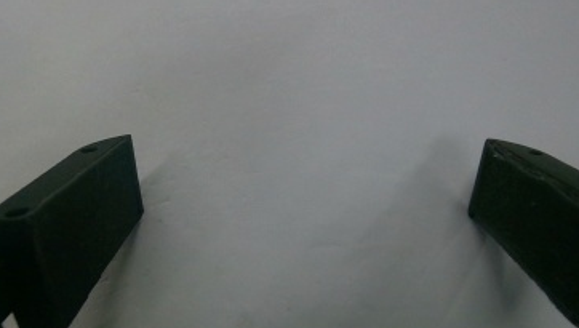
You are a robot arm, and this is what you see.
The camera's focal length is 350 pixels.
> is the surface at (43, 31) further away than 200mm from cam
no
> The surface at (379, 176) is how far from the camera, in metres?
0.104m
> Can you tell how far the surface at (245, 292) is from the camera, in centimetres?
8.9cm
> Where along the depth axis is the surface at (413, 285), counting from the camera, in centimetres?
9.2cm
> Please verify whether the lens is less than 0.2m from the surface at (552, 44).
yes
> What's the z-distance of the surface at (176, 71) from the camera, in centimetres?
11.7cm
